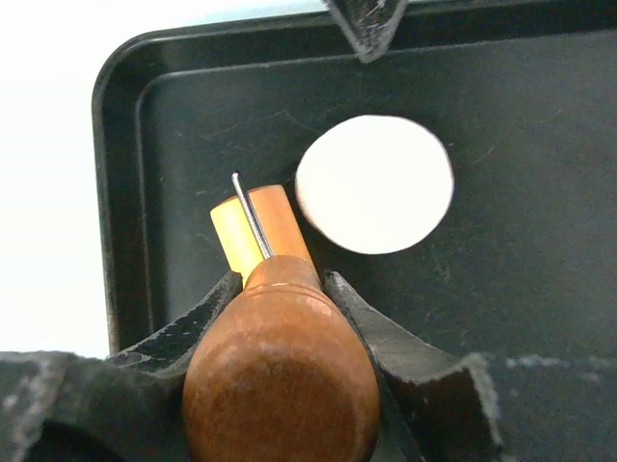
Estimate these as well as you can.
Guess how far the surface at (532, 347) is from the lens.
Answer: 0.229 metres.
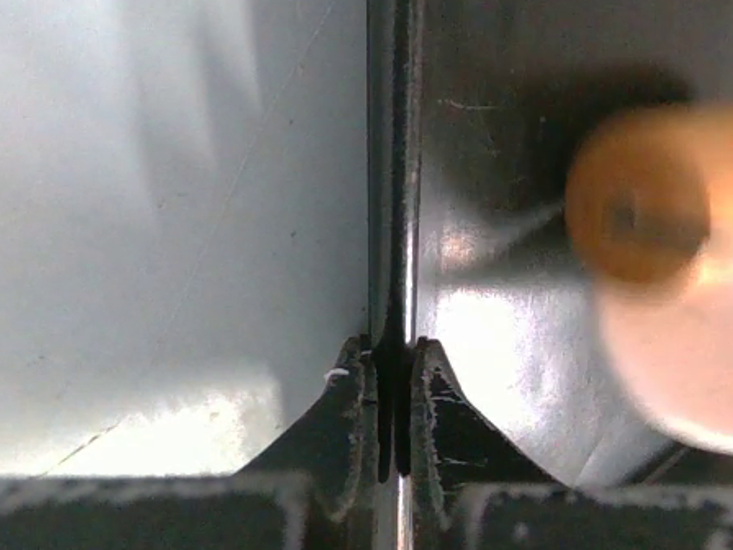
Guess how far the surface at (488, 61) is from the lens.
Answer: 0.144 metres.
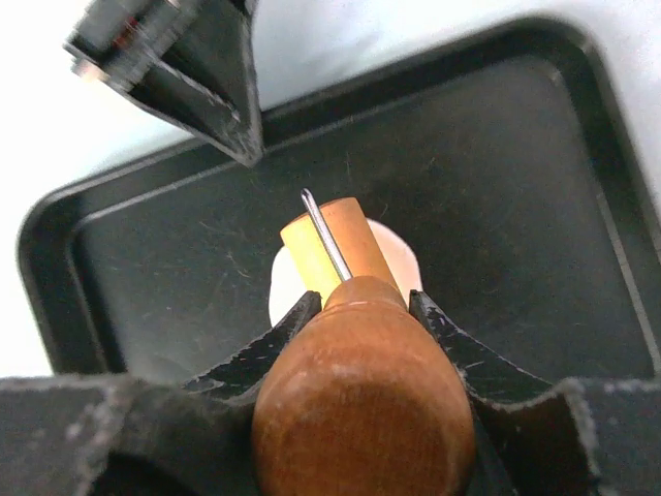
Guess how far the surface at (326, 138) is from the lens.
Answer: 0.263 metres.
